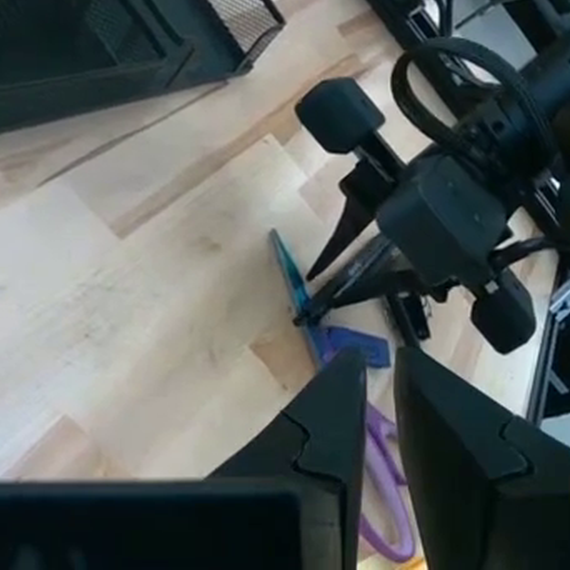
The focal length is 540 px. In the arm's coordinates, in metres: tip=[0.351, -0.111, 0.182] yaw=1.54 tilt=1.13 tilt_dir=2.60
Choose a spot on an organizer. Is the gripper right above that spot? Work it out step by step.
Organizer: pixel (40, 45)
Where the gripper would land: (49, 487)
Gap right in the image ≈ -0.066 m
Gap up in the image ≈ 0.212 m
Image right, in the arm's axes = (cos(yaw), sin(yaw)) = (cos(1.54), sin(1.54)) = (0.031, 1.000)
Image up, in the arm's axes = (-sin(yaw), cos(yaw)) = (-1.000, 0.031)
Move = gap right · image right + gap up · image up = -0.066 · (0.031, 1.000) + 0.212 · (-1.000, 0.031) = (-0.214, -0.059) m
Goal = tip + move = (0.351, -0.111) + (-0.214, -0.059) = (0.137, -0.170) m
Length of the move = √((-0.214)² + (-0.059)²) = 0.222 m
Lined up (within 0.02 m)? 0.222 ≥ 0.02, so no
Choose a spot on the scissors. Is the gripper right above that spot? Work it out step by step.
Scissors: pixel (389, 480)
Where the gripper would land: (49, 487)
Gap right in the image ≈ 0.179 m
Gap up in the image ≈ 0.024 m
Image right, in the arm's axes = (cos(yaw), sin(yaw)) = (cos(1.54), sin(1.54)) = (0.031, 1.000)
Image up, in the arm's axes = (-sin(yaw), cos(yaw)) = (-1.000, 0.031)
Move = gap right · image right + gap up · image up = 0.179 · (0.031, 1.000) + 0.024 · (-1.000, 0.031) = (-0.018, 0.180) m
Goal = tip + move = (0.351, -0.111) + (-0.018, 0.180) = (0.333, 0.069) m
Length of the move = √((-0.018)² + 0.180²) = 0.181 m
Lined up (within 0.02 m)? 0.181 ≥ 0.02, so no
